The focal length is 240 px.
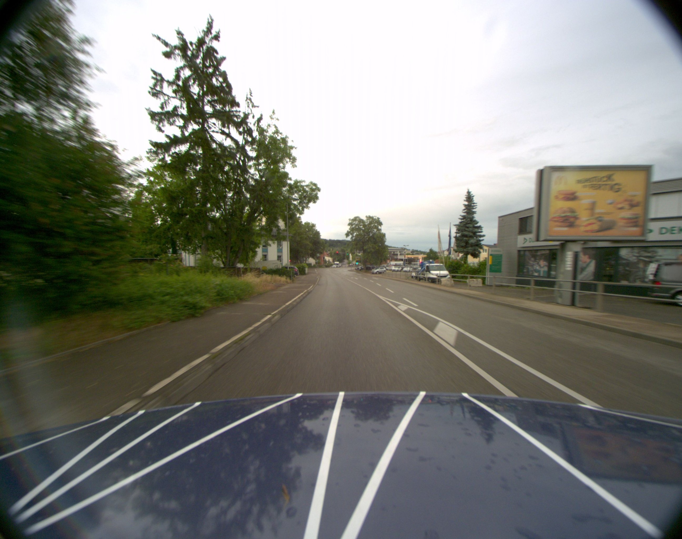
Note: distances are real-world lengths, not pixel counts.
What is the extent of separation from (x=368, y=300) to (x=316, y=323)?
506 cm

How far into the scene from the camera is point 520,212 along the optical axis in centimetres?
2160

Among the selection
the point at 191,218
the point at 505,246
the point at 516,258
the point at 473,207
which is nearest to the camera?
the point at 191,218

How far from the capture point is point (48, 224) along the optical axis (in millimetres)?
4103

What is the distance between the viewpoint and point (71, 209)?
425cm

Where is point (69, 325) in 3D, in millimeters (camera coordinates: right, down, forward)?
(-5282, 1025, 4627)

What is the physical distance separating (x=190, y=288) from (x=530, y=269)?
2455cm

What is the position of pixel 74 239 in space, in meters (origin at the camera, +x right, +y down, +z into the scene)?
(-4.86, -0.58, 4.35)

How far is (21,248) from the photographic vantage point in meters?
3.86

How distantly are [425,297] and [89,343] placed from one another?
12415mm

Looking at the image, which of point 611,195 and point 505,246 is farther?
point 505,246

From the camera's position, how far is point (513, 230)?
22525 millimetres

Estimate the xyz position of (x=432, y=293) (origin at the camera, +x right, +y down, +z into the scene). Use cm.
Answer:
(548, 130, 1460)

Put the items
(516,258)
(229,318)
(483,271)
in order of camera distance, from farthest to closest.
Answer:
(483,271), (516,258), (229,318)

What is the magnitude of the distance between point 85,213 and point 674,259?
940 inches

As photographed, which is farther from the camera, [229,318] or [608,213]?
[608,213]

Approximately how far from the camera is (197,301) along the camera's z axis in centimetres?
751

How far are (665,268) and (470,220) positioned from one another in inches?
813

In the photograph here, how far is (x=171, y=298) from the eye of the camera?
688 cm

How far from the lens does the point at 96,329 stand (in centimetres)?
471

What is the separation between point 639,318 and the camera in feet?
29.3

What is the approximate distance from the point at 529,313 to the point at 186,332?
10.1 meters

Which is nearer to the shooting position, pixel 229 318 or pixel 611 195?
pixel 229 318
